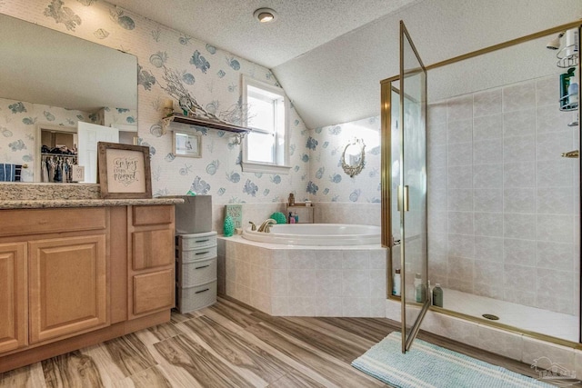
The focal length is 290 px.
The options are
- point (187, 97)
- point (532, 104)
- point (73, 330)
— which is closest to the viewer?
point (73, 330)

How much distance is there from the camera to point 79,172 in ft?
6.93

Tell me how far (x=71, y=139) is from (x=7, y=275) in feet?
3.39

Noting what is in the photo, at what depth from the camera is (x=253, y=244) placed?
2469 mm

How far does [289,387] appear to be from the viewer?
1.41m

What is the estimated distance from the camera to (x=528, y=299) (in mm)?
2178

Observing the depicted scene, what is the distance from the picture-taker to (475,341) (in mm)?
1789

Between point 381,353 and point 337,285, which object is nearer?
point 381,353

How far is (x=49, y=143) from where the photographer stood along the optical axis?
2.02m

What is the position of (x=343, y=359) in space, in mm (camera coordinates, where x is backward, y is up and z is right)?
(-1650, -958, 303)

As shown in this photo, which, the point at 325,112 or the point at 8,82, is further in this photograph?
the point at 325,112

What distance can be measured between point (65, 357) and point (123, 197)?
106 cm

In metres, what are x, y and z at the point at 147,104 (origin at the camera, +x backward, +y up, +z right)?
(-2.54, 0.79, -1.27)

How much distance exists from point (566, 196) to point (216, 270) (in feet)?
9.21

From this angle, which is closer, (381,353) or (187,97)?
(381,353)

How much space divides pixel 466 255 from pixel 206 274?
2268 millimetres

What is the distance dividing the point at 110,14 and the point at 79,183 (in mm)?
1391

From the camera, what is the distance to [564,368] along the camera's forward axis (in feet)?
4.94

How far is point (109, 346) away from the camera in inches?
71.0

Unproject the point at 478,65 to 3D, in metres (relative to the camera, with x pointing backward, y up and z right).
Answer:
(-2.28, 1.03, 1.50)

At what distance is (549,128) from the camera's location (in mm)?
2088

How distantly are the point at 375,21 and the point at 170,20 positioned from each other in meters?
1.81

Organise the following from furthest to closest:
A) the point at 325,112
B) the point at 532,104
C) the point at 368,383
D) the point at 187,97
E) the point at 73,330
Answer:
the point at 325,112 > the point at 187,97 > the point at 532,104 > the point at 73,330 > the point at 368,383
